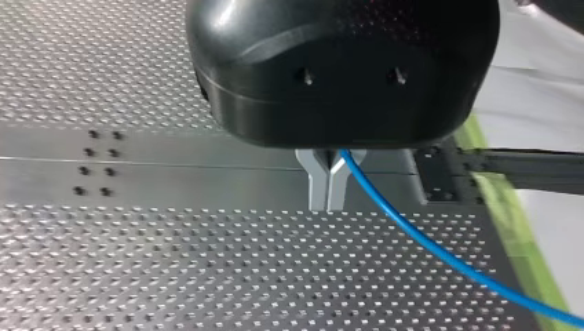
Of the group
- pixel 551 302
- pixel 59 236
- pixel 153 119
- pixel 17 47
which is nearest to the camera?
pixel 59 236

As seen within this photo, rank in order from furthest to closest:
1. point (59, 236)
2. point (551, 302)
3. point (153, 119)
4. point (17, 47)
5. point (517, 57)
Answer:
point (517, 57), point (17, 47), point (153, 119), point (551, 302), point (59, 236)

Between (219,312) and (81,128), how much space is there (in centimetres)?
31.5

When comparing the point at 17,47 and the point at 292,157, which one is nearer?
the point at 292,157

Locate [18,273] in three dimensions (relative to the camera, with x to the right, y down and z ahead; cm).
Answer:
(-29.5, 10.1, 44.4)

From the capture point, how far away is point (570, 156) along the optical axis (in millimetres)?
674

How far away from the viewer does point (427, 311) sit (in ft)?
1.600

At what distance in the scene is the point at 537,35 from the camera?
88.3 centimetres

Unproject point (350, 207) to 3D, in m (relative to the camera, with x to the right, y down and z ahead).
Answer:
(0.072, 0.039, 0.556)

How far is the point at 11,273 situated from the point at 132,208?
138 millimetres

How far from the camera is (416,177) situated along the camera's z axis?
0.604 meters

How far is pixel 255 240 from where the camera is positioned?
0.509m

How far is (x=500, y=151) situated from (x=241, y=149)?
40.5 cm

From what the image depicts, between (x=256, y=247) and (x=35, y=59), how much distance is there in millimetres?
445

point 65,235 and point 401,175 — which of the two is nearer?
point 65,235

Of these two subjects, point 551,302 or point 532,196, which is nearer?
point 551,302

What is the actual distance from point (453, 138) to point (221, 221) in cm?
38.7

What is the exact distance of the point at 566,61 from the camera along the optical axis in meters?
0.839

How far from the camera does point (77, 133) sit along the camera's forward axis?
559 mm

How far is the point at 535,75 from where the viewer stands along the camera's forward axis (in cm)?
79.4

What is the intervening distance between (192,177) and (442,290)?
0.343 meters

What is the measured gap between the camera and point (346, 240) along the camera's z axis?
20.76 inches

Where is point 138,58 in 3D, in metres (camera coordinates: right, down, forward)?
(-0.248, -0.188, 0.658)
